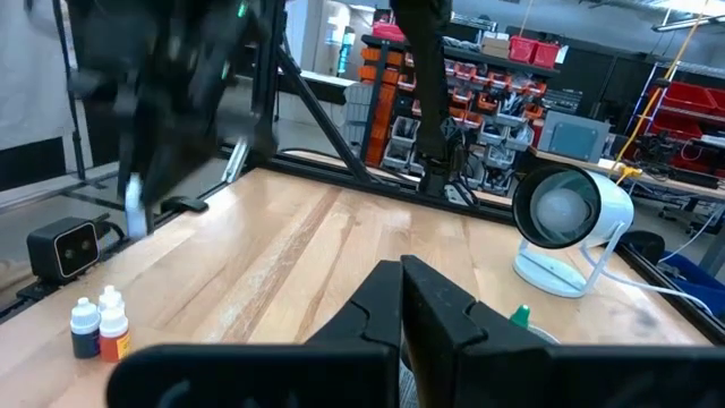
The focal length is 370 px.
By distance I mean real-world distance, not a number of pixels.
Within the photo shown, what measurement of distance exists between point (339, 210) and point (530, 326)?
1.109 ft

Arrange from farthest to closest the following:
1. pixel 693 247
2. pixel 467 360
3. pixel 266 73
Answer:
pixel 693 247
pixel 266 73
pixel 467 360

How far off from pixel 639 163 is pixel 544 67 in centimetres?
86.3

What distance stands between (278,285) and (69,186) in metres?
2.464

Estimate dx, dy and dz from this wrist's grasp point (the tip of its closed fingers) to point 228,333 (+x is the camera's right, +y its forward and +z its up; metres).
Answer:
(-0.132, 0.219, -0.095)

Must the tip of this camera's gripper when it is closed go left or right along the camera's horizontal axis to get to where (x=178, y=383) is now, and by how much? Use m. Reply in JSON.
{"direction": "left", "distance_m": 0.029}

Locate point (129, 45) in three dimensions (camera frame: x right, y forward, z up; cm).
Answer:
(-16.2, 25.2, 11.1)

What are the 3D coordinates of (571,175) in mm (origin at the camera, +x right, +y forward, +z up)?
(262, 463, 40)

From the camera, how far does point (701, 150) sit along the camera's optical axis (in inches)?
141.34

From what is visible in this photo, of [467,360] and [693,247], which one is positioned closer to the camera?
[467,360]

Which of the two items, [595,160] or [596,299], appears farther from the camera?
[595,160]

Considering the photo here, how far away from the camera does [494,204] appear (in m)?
0.750

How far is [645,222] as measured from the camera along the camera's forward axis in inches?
135.99

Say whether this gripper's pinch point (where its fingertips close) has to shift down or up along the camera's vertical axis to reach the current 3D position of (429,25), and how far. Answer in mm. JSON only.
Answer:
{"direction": "up", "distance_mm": 277}

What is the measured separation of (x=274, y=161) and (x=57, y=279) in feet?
1.479

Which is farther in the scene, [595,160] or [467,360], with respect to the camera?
[595,160]

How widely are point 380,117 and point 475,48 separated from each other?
758 mm

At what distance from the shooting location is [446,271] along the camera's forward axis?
0.505 m

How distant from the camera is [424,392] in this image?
0.082 meters

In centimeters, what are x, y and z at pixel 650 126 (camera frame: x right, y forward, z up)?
(289.6, 368.5, 81.1)

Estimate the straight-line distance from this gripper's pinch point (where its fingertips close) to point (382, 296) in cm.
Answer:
3.3

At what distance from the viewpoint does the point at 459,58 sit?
2.133 metres

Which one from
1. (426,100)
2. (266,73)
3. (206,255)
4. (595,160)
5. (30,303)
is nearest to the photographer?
(30,303)

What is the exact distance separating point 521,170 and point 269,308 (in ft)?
6.980

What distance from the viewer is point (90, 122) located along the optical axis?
2318 mm

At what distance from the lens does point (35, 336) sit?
11.33 inches

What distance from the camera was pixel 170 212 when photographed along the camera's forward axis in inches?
20.12
